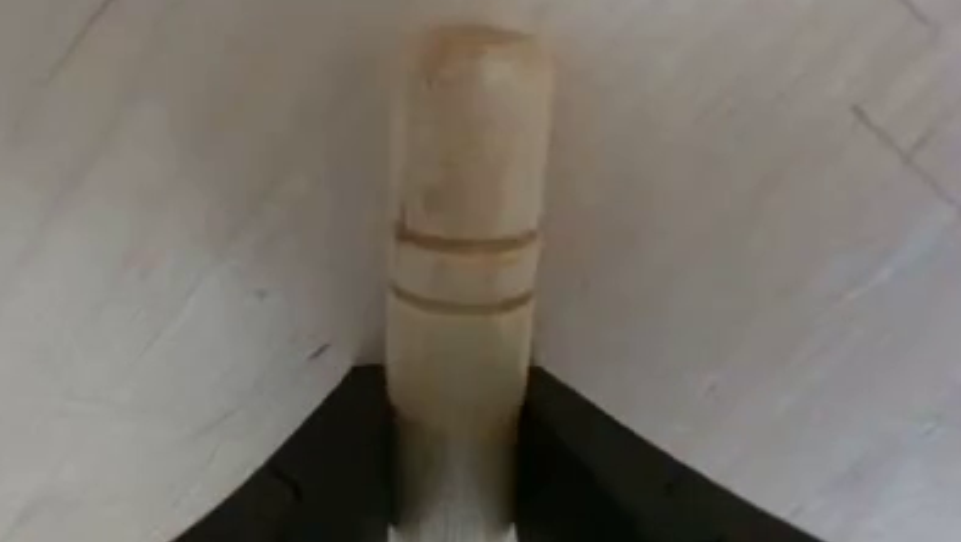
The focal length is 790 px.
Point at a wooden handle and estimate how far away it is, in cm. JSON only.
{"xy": [452, 406], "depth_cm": 8.7}
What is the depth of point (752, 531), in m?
0.06
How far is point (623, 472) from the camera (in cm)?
7.2
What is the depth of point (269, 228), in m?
0.09
